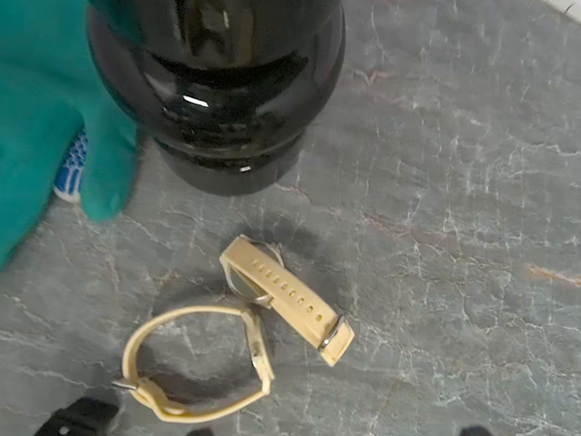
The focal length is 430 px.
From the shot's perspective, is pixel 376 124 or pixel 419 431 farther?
pixel 376 124

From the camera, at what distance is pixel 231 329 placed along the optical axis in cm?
24.6

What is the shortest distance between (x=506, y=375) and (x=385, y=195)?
0.12m

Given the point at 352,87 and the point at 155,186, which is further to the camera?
the point at 352,87

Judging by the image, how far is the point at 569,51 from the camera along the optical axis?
0.31 meters

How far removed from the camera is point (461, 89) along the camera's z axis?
11.57 inches

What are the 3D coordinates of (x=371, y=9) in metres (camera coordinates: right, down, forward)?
(0.059, -0.139, 0.301)

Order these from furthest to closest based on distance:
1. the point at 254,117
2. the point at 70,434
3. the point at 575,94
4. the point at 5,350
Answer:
the point at 575,94, the point at 5,350, the point at 70,434, the point at 254,117

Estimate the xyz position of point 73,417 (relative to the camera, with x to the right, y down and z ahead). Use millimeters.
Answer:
(-96, 83, 205)

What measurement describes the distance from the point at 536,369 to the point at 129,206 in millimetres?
259

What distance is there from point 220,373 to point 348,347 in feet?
0.24

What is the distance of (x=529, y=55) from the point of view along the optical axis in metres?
0.31

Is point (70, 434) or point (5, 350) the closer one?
point (70, 434)

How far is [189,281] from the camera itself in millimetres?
250

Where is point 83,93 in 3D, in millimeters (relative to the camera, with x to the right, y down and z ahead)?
(-109, -63, 242)

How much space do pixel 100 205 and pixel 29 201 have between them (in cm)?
3.6

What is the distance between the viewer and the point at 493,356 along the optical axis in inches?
10.04

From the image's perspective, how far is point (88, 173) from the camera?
0.23m

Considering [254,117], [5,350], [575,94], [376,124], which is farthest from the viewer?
[575,94]

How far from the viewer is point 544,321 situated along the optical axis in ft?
0.86

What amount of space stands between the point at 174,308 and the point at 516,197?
0.23m

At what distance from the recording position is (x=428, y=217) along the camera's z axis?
0.27 metres

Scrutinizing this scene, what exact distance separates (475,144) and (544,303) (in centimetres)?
10.7
